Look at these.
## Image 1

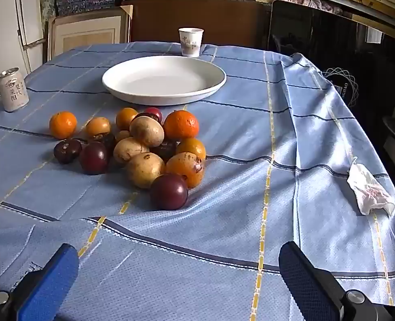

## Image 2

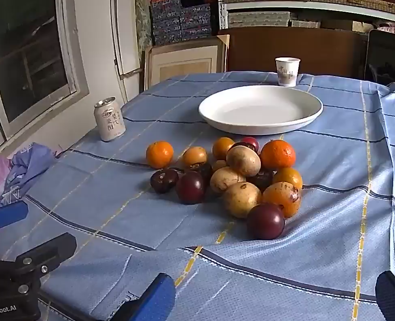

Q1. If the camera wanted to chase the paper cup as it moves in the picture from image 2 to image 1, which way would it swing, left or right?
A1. left

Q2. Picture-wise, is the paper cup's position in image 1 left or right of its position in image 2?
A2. left

